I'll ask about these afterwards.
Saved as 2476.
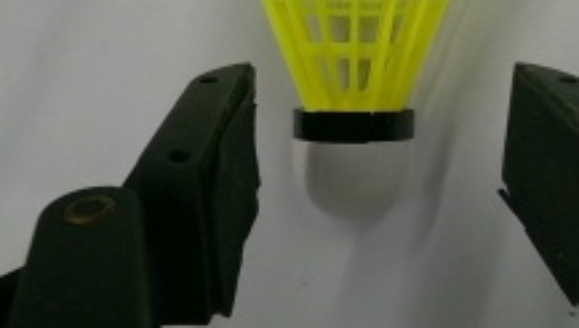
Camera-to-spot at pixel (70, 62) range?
6.8 inches

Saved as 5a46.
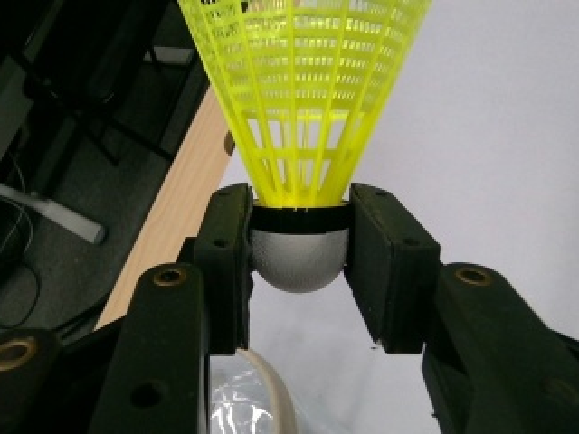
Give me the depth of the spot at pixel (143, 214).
52.2 inches

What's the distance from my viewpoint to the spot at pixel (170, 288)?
2.7 inches

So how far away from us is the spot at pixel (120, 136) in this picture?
59.2 inches

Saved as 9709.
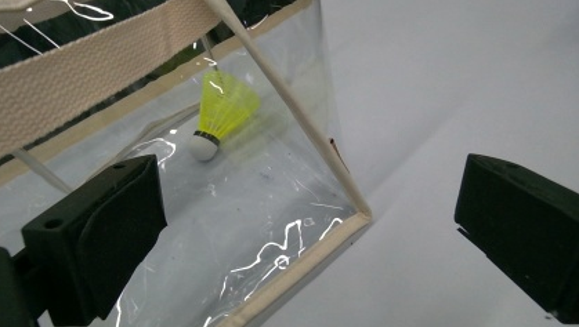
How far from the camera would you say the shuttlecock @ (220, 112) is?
11.6 inches

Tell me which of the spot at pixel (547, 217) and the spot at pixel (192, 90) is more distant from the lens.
the spot at pixel (192, 90)

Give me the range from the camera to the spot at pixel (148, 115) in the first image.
6.4 inches

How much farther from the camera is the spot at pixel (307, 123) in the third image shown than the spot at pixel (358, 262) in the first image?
1.7 inches

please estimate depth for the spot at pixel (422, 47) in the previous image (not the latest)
14.5 inches

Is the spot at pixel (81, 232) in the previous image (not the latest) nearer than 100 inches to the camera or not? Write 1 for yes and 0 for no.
1

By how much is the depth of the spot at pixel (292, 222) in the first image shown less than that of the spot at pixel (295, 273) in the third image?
1.8 inches

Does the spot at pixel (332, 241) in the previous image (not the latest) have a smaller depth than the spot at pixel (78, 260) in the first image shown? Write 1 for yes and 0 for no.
0

